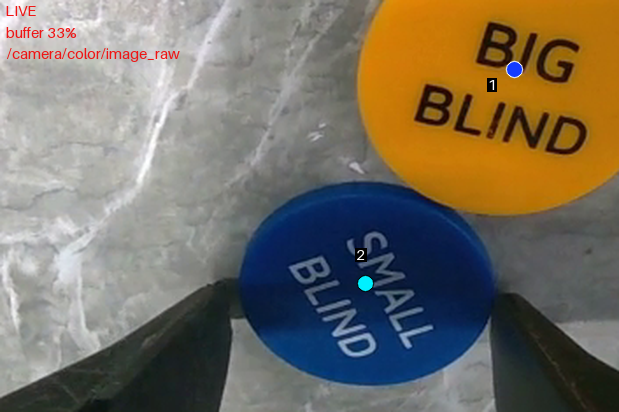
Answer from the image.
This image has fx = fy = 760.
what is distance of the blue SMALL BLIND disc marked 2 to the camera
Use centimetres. 14.3 centimetres
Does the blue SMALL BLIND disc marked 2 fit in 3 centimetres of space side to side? no
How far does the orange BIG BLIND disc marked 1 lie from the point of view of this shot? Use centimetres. 11.8 centimetres
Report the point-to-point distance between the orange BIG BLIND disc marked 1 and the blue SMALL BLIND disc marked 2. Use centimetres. 4.9 centimetres
